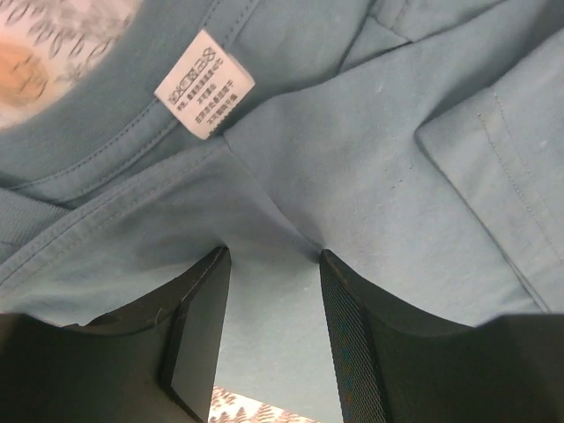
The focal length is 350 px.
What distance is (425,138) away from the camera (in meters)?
0.132

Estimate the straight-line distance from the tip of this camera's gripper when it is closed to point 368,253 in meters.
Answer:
0.045

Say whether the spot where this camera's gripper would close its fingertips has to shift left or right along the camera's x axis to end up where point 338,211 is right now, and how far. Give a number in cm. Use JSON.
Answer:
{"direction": "right", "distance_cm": 2.8}

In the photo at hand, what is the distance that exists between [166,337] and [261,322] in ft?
0.352

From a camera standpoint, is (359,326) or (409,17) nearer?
(359,326)

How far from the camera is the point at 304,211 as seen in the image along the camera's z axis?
140mm

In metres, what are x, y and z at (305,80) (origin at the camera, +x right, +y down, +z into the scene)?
(0.010, -0.045, 0.117)

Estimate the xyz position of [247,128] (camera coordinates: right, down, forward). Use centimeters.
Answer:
(-1.0, -3.0, 12.1)

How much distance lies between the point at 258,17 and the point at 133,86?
0.045m

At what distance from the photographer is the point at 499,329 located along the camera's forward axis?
0.034m

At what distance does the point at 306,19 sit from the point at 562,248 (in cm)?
16.7

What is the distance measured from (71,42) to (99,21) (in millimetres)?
10

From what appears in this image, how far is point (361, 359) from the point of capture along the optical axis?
7.3cm

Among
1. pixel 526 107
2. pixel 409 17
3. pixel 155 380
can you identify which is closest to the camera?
pixel 155 380

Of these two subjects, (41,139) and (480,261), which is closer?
(41,139)

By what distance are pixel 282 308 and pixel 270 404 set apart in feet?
0.267

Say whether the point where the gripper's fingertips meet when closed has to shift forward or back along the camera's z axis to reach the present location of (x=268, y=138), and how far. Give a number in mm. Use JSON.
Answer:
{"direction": "back", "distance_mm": 25}

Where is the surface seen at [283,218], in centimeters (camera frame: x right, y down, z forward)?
(0.3, 0.1, 14.0)

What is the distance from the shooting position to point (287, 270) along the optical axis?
6.11 inches

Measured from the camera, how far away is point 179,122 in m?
0.115

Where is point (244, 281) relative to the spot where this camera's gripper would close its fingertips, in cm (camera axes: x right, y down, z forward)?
(-1.2, 1.2, 0.6)

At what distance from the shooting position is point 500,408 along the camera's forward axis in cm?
3.4

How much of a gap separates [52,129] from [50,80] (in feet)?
0.050

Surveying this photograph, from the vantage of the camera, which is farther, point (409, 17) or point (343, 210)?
point (343, 210)

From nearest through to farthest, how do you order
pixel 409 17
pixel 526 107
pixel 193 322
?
pixel 193 322 → pixel 409 17 → pixel 526 107

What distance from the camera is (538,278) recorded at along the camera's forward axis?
7.09 inches

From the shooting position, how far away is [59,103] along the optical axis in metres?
0.108
